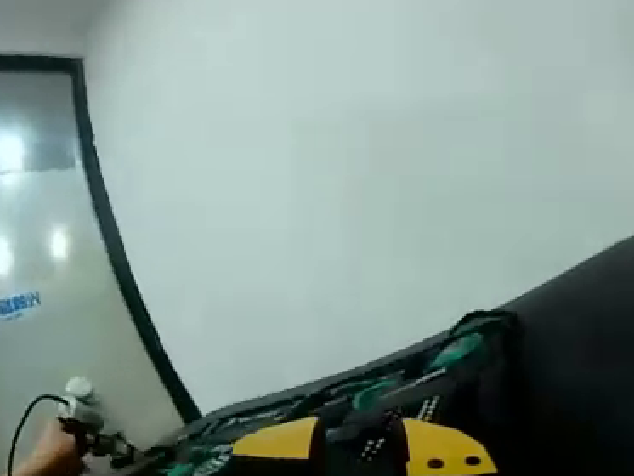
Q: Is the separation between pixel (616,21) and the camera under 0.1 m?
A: No
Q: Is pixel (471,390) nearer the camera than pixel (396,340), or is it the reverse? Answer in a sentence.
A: Pixel (471,390) is in front.
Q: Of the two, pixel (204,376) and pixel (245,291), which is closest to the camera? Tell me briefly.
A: pixel (245,291)
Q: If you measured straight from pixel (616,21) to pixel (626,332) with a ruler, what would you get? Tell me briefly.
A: Straight line: 0.514 m.
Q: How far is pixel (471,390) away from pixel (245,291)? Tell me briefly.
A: Somewhere around 0.642 m.
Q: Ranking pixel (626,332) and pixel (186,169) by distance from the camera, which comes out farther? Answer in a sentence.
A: My answer is pixel (186,169).
